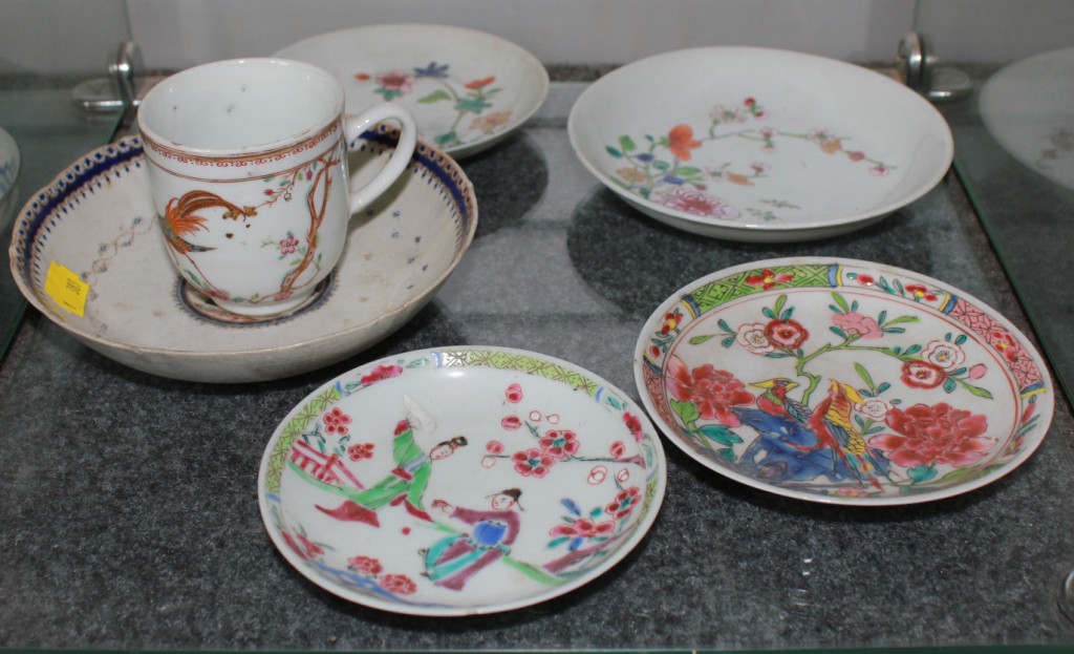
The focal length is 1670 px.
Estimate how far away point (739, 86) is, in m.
0.639
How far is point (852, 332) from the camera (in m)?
0.512
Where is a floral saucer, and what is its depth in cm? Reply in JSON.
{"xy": [187, 333], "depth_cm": 50.4}
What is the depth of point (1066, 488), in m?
0.473
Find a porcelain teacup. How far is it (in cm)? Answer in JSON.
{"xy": [258, 176], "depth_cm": 46.9}
